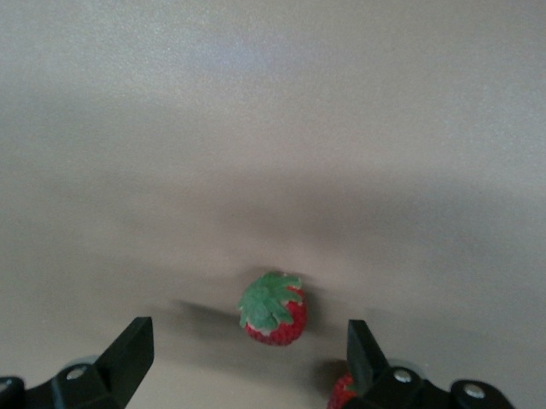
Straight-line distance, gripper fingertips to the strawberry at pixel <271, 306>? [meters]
about 0.029 meters
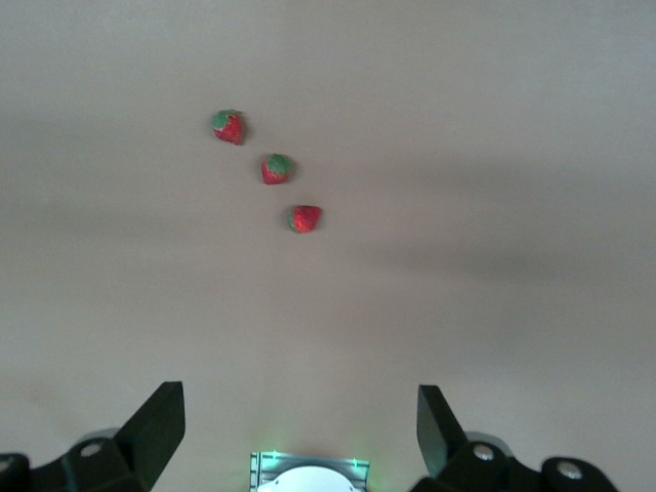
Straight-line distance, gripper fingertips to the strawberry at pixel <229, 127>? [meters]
about 0.316 meters
